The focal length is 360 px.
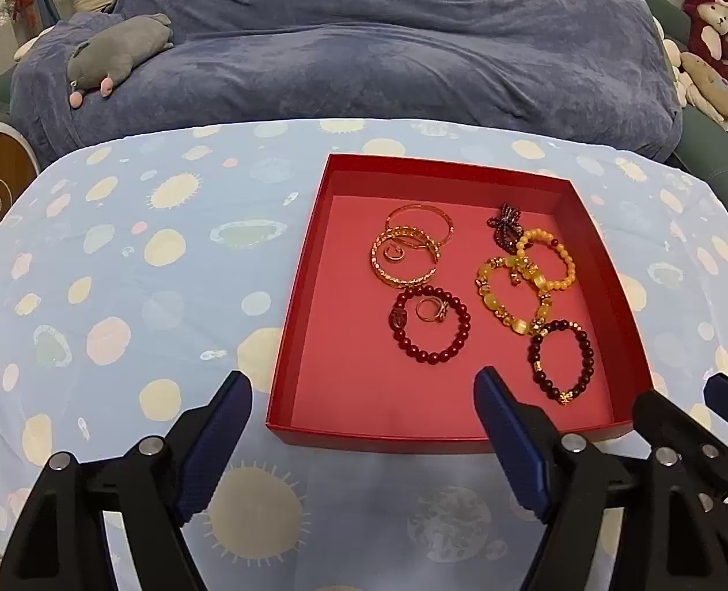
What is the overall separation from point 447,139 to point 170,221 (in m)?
0.348

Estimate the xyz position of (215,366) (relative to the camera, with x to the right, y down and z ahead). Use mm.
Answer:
(-106, 52, 236)

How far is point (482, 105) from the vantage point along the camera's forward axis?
30.65 inches

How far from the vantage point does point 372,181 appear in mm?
327

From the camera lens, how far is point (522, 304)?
0.890 ft

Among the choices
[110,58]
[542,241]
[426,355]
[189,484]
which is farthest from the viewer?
[110,58]

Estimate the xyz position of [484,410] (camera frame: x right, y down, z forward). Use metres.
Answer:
(0.039, 0.037, 0.106)

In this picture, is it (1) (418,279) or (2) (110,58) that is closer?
(1) (418,279)

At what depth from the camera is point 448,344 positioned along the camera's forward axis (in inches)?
9.86

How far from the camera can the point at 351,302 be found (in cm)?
27.0

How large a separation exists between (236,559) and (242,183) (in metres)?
0.351

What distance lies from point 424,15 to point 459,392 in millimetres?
1193

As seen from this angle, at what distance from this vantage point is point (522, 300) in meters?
0.274

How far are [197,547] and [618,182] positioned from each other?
607mm

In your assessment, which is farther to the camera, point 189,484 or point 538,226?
point 538,226

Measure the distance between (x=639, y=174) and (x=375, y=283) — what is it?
47.7cm

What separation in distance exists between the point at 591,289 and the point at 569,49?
1134mm

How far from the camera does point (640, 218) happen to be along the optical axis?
1.134ft

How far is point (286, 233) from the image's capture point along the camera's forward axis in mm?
314

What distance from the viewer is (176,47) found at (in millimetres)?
896

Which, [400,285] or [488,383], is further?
[400,285]

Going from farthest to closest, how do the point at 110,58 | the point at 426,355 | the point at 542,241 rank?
the point at 110,58 > the point at 542,241 > the point at 426,355

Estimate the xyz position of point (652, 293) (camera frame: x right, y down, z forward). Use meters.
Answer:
(0.300, 0.003, 0.278)
